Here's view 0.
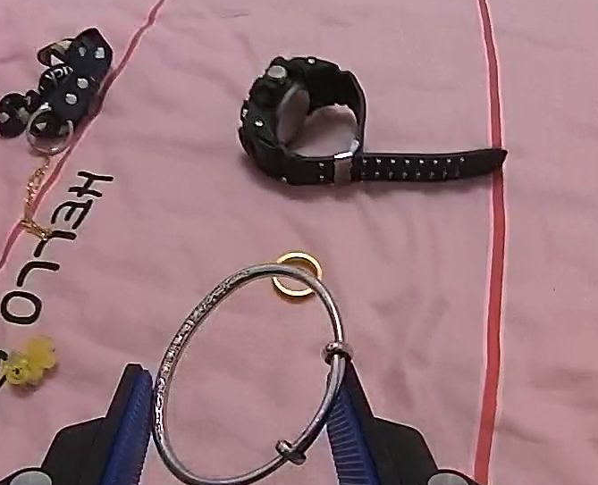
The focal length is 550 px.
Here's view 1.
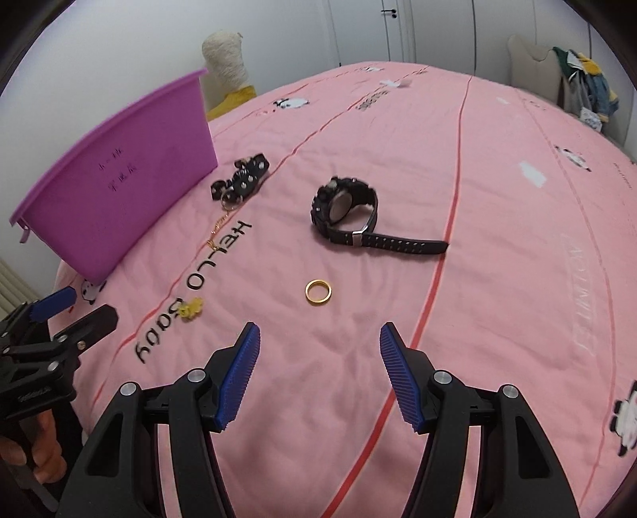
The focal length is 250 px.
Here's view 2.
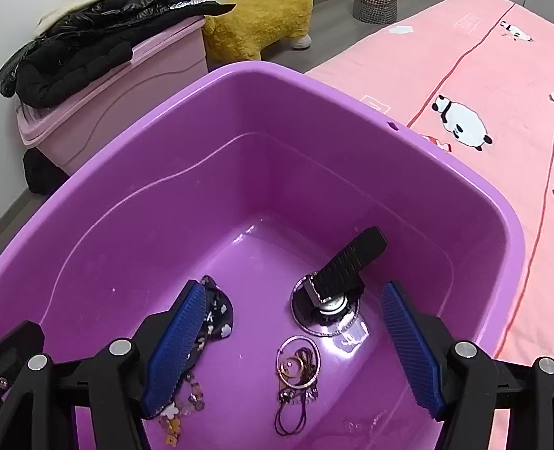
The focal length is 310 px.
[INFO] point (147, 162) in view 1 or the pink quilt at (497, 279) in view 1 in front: The pink quilt at (497, 279) in view 1.
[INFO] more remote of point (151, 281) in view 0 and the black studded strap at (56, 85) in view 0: The black studded strap at (56, 85) in view 0.
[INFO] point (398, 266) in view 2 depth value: 251 mm.
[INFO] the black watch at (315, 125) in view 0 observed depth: 300 mm.
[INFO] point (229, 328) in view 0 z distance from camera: 226 mm.
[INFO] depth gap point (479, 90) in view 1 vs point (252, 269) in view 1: 336 mm.
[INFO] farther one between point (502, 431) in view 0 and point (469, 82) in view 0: Point (469, 82) in view 0.
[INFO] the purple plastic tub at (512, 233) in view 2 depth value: 134 mm.
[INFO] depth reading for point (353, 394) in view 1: 151 mm.
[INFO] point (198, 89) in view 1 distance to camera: 253 mm.
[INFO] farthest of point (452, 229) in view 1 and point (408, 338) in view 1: Point (452, 229) in view 1.
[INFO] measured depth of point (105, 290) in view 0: 241 mm.
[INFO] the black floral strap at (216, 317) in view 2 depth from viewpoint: 288 mm.
